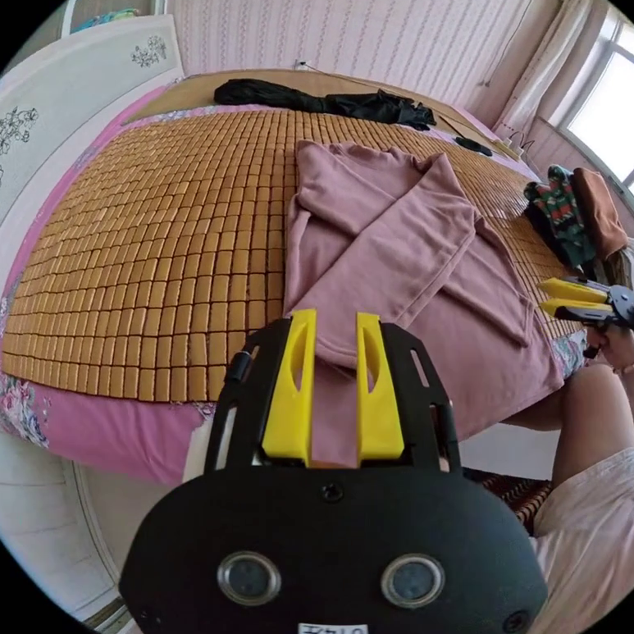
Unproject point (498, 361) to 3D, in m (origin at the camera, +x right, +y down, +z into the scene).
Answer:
(0.293, 0.075, 0.301)

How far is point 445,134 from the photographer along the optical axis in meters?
0.760

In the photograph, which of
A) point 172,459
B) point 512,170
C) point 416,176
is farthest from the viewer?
point 512,170

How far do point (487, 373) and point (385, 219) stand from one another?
12.09 inches

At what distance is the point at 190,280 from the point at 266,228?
14.1 cm

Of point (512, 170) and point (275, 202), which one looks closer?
point (275, 202)

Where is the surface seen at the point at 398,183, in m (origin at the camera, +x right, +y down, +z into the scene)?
(0.178, -0.303, 0.450)

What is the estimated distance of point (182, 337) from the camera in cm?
26.6

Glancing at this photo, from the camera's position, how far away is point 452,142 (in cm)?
72.1

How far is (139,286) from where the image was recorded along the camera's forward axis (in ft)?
0.944

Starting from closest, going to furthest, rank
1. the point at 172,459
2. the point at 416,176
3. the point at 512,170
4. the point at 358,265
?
the point at 172,459
the point at 358,265
the point at 416,176
the point at 512,170

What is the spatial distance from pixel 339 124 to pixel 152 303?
738 millimetres

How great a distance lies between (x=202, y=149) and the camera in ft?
1.473

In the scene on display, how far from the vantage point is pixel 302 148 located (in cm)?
42.2

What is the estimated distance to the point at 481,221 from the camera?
1.343ft

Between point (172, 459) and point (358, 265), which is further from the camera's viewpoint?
point (358, 265)

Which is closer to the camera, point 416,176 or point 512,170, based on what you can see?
point 416,176

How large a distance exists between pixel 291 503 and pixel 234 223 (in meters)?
0.382

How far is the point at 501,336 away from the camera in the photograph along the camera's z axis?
1.041 ft

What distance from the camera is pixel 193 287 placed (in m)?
0.294

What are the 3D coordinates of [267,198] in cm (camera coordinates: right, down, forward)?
(-9.3, -21.2, 38.4)

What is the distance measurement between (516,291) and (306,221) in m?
0.429

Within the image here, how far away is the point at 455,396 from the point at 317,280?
10.00 inches
